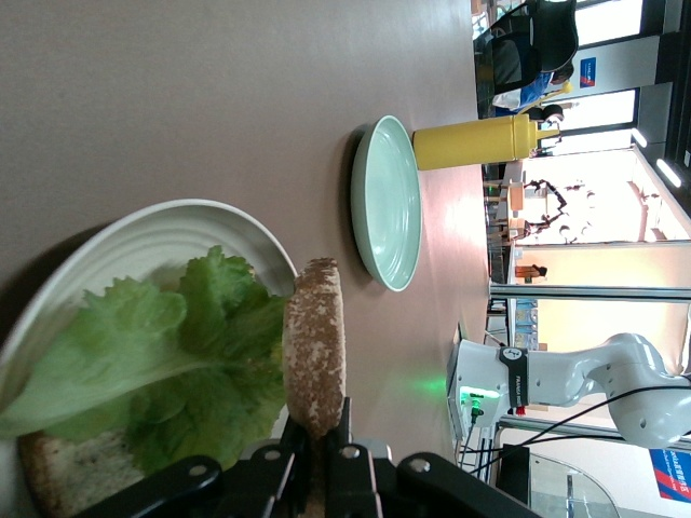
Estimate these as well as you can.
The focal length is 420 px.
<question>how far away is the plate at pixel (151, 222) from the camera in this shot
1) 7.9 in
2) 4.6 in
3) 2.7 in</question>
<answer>1)</answer>
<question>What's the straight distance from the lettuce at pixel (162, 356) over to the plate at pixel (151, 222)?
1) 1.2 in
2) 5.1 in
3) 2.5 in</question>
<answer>3)</answer>
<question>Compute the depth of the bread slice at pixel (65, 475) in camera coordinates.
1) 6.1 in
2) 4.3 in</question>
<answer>1)</answer>
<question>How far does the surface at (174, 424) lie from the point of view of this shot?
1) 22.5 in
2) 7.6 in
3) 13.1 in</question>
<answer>2)</answer>
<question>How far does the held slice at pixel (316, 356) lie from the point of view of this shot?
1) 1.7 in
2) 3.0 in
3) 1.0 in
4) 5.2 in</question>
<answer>4)</answer>
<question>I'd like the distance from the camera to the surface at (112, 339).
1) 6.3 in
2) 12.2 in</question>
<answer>1)</answer>
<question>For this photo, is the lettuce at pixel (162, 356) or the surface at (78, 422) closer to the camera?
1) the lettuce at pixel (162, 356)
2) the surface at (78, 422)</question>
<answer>2)</answer>
